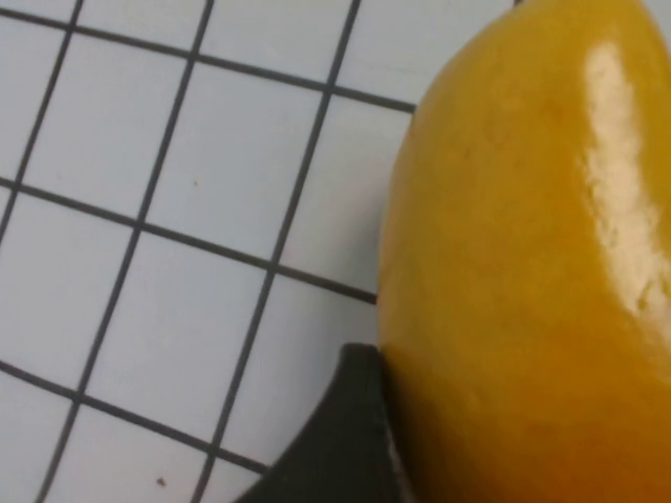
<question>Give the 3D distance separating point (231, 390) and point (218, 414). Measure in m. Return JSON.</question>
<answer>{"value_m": 0.007}</answer>
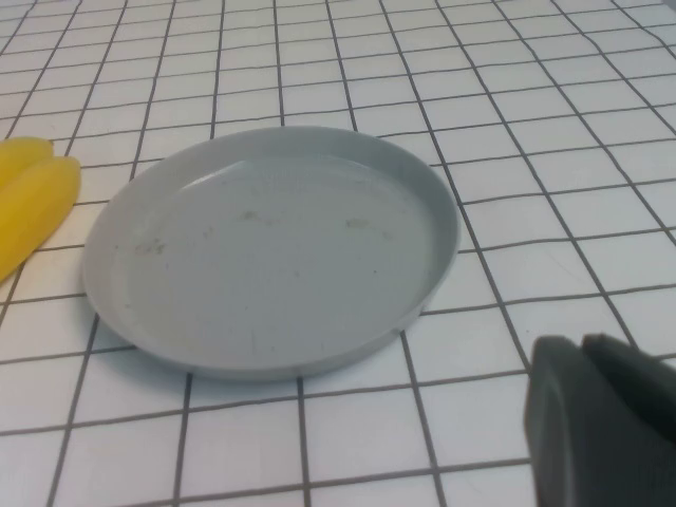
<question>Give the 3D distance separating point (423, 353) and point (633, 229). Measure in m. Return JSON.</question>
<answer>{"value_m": 0.141}</answer>
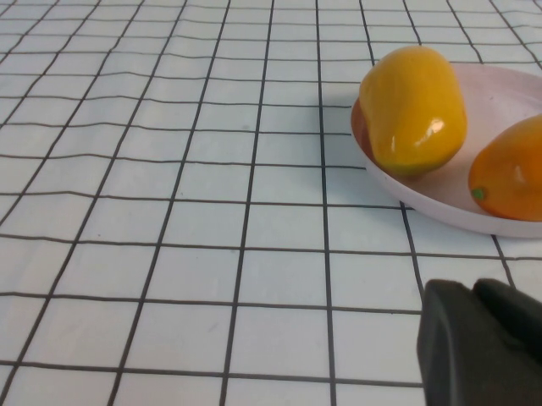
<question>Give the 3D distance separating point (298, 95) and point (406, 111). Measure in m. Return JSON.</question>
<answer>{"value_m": 0.127}</answer>
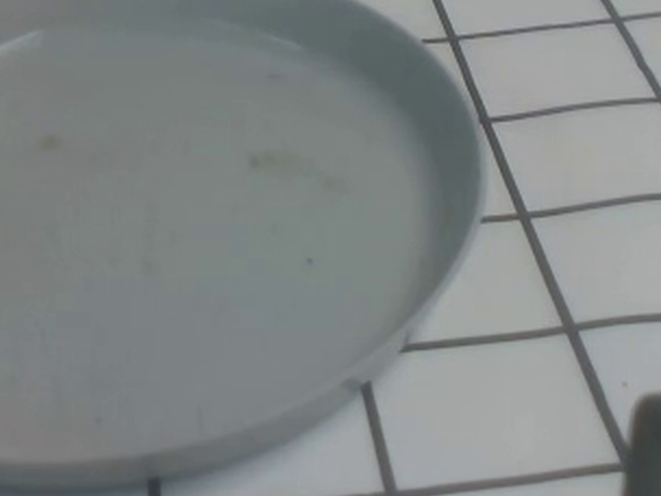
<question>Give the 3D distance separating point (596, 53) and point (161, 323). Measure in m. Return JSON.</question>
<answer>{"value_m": 0.163}</answer>
